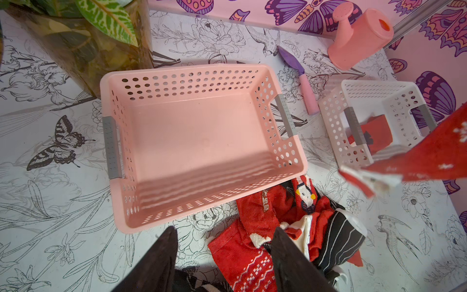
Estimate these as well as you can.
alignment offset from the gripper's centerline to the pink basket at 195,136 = 6.0 centimetres to the left, then 4.8 centimetres down
